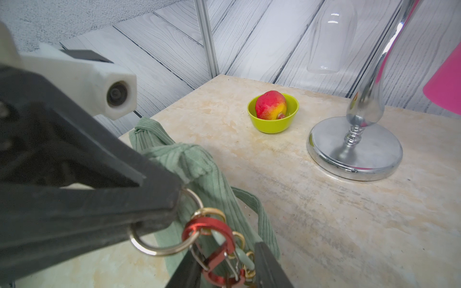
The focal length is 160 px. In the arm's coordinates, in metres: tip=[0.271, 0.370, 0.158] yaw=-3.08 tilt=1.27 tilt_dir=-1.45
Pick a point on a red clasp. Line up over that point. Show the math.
Red clasp: at (209, 222)
Going straight down, the gripper lands at: (229, 243)
Gap right in the image ≈ -0.004 m
Gap up in the image ≈ -0.001 m
Image right, in the arm's axes = (cos(yaw), sin(yaw)) = (cos(-3.08), sin(-3.08)) = (-0.998, -0.062)
Image up, in the arm's axes = (-sin(yaw), cos(yaw)) = (0.062, -0.998)
Move = gap right × image right + gap up × image up = -0.004 × (-0.998, -0.062) + (-0.001) × (0.062, -0.998) = (0.004, 0.001) m
Goal = tip + move = (0.271, 0.370) + (0.004, 0.001) = (0.275, 0.371) m
Length of the move = √(0.004² + 0.001²) = 0.004 m
Already lined up (within 0.02 m)? 0.004 < 0.02, so yes
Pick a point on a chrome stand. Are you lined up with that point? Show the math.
Chrome stand: at (354, 151)
Going straight down, the gripper lands at: (229, 243)
Gap right in the image ≈ 0.194 m
Gap up in the image ≈ 0.166 m
Image right, in the arm's axes = (cos(yaw), sin(yaw)) = (cos(-3.08), sin(-3.08)) = (-0.998, -0.062)
Image up, in the arm's axes = (-sin(yaw), cos(yaw)) = (0.062, -0.998)
Move = gap right × image right + gap up × image up = 0.194 × (-0.998, -0.062) + 0.166 × (0.062, -0.998) = (-0.183, -0.178) m
Goal = tip + move = (0.271, 0.370) + (-0.183, -0.178) = (0.088, 0.192) m
Length of the move = √((-0.183)² + (-0.178)²) = 0.255 m
Lined up (within 0.02 m)? 0.255 ≥ 0.02, so no
